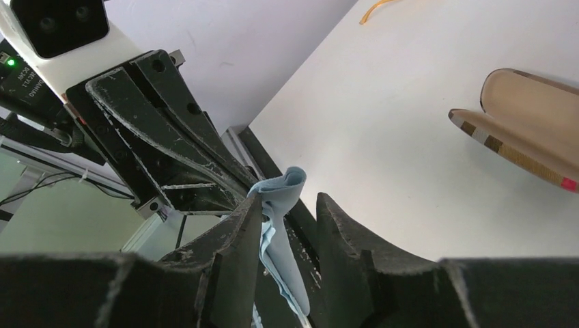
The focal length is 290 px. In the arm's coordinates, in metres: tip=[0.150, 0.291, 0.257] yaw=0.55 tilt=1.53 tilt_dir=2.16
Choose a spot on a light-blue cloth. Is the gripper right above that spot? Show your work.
Light-blue cloth: pixel (278, 189)
Where the gripper would land: (292, 200)
Offset right in the picture: about -0.002 m
Offset up in the picture: about 0.004 m
Picture right, in the arm's axes = (cos(yaw), sin(yaw)) = (cos(0.55), sin(0.55)) = (0.853, 0.523)
Picture up, in the arm's axes = (-sin(yaw), cos(yaw)) = (-0.523, 0.853)
Move = offset right * picture right + offset up * picture up = -0.002 * (0.853, 0.523) + 0.004 * (-0.523, 0.853) = (-0.004, 0.002) m
Goal = tip + move = (0.150, 0.291) + (-0.004, 0.002) = (0.146, 0.293) m
Length of the move = sqrt((-0.004)^2 + 0.002^2) = 0.004 m
Lined up (within 0.02 m)? 0.004 < 0.02, so yes
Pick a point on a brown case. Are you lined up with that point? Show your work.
Brown case: pixel (525, 126)
Where the gripper would land: (292, 200)
Offset right in the picture: about 0.133 m
Offset up in the picture: about 0.148 m
Picture right, in the arm's axes = (cos(yaw), sin(yaw)) = (cos(0.55), sin(0.55)) = (0.853, 0.523)
Picture up, in the arm's axes = (-sin(yaw), cos(yaw)) = (-0.523, 0.853)
Move = offset right * picture right + offset up * picture up = 0.133 * (0.853, 0.523) + 0.148 * (-0.523, 0.853) = (0.036, 0.196) m
Goal = tip + move = (0.150, 0.291) + (0.036, 0.196) = (0.186, 0.487) m
Length of the move = sqrt(0.036^2 + 0.196^2) = 0.199 m
Lined up (within 0.02 m)? 0.199 >= 0.02, so no
